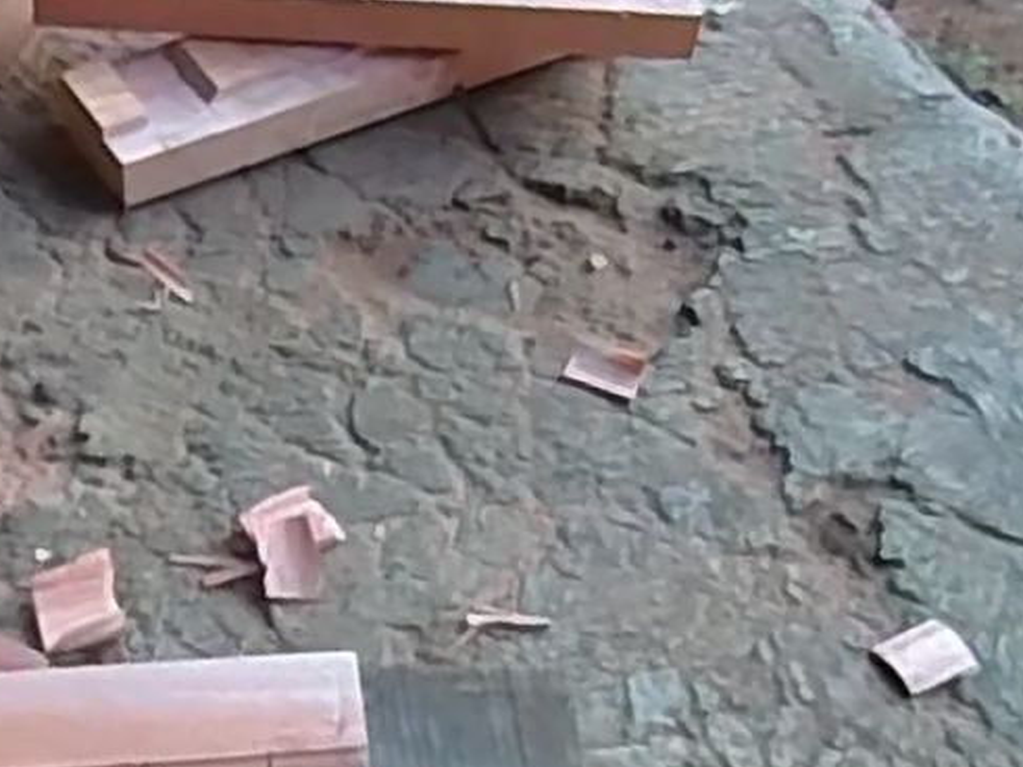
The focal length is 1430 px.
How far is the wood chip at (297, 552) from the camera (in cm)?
81.9
